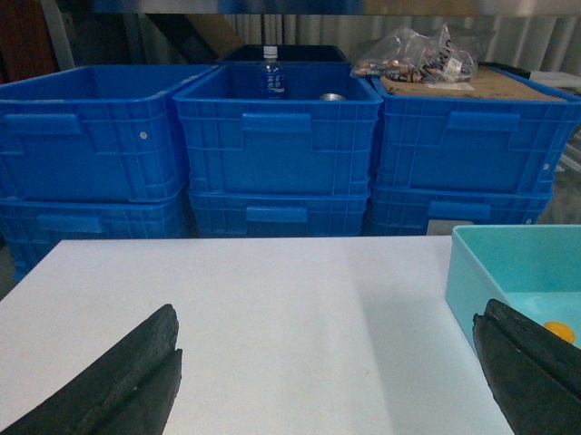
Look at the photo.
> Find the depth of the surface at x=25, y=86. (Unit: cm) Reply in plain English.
Around 62.0cm.
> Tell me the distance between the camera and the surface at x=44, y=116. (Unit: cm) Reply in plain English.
Somewhere near 50.2cm.
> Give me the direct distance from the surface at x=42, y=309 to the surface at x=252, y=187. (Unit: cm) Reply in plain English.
I'd say 33.6cm.
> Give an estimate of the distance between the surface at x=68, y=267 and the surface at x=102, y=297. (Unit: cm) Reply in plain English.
It comes to 9.5cm.
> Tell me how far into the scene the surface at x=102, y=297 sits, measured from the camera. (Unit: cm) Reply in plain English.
Estimated at 47.6cm.
